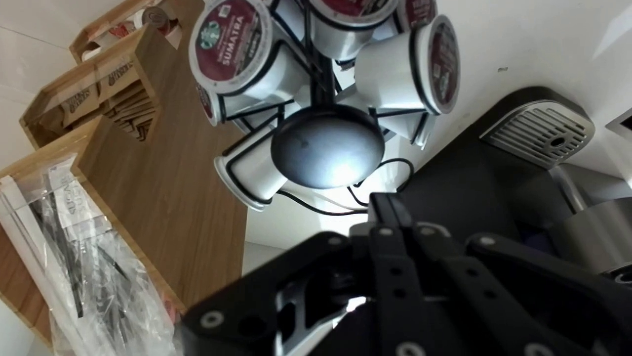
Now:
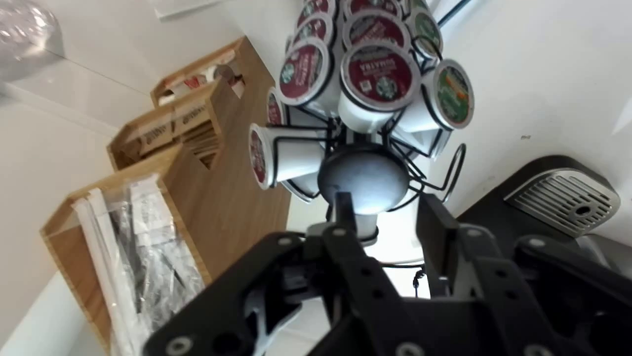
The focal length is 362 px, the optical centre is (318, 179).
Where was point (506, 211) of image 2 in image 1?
[482, 149]
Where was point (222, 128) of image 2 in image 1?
[156, 88]
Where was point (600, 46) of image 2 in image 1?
out of view
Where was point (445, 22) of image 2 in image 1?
out of view
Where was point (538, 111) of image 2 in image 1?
[517, 39]
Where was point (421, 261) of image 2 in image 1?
hidden
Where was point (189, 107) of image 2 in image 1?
[114, 64]
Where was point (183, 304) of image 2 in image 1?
[135, 301]
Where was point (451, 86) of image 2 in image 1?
moved
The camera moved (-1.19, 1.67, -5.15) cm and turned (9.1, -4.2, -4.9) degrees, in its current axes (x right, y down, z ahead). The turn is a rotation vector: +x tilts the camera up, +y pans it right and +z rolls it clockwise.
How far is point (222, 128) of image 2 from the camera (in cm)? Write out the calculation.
Same point in image 1: (156, 88)
Lens distortion: small
Corrected for the turn = (156, 88) rotated by (-9.1, 4.2, 4.9) degrees = (196, 137)
Disparity in x = 196 − 222 = -26 px
Pixels from centre = 196 − 318 = -122 px
Depth = (focal length × move right − pixels from centre × move ahead) ÷ disparity = (362 × (-1.19) − (-122) × (-5.15)) ÷ (-26) = (-430.78 − 628.3) ÷ (-26) = -1059.08 ÷ (-26) = 40.7 cm
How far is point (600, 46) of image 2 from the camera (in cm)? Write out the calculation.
Same point in image 1: out of view, so can't triangulate
Depth ≈ 51.0 cm
